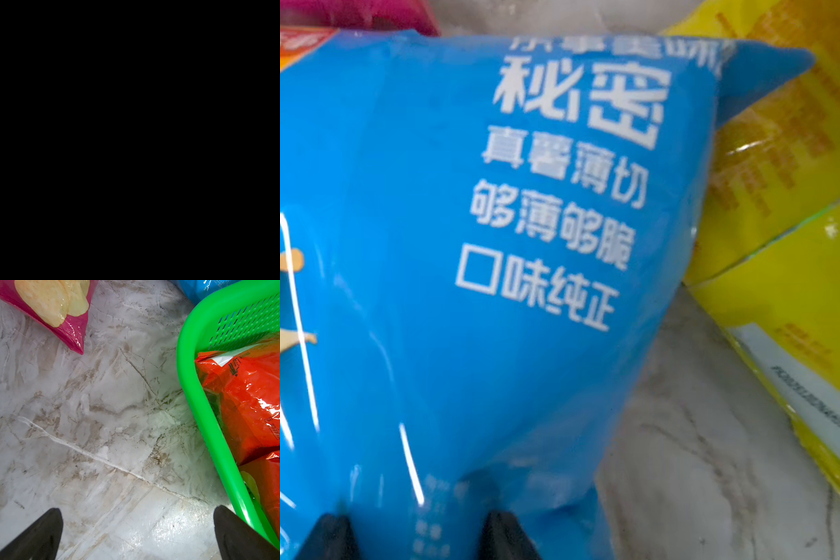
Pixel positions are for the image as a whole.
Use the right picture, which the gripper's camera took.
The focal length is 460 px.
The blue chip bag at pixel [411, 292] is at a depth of 7.6 centimetres.
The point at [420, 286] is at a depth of 7.6 centimetres.
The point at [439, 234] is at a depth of 7.7 centimetres.
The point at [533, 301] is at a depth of 7.8 centimetres.
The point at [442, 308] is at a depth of 7.6 centimetres.
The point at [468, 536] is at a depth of 7.9 centimetres.
